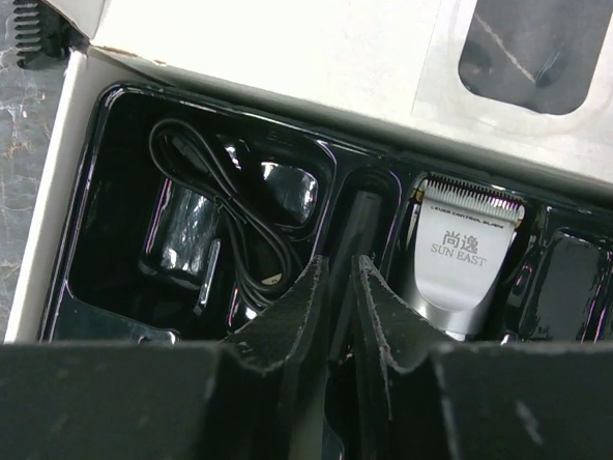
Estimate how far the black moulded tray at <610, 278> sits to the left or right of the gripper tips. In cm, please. Around 10.0 cm right.
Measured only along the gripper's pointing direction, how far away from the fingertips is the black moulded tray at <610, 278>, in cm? About 0.5 cm.
